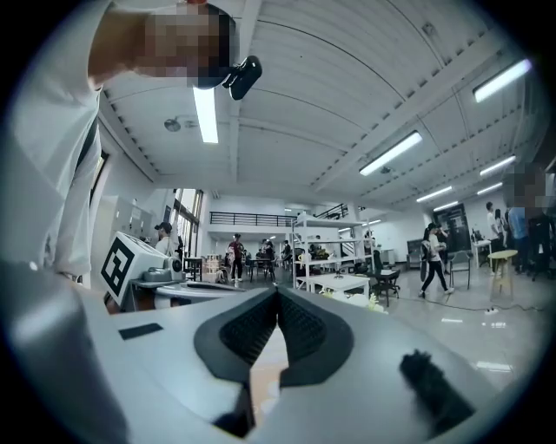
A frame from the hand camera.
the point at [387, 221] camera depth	15.7 ft
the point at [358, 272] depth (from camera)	9.0 ft
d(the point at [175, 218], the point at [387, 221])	27.7 ft
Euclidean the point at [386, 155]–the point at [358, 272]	8.3 ft
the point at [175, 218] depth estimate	13.1 ft
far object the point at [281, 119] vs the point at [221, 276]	The point at [221, 276]
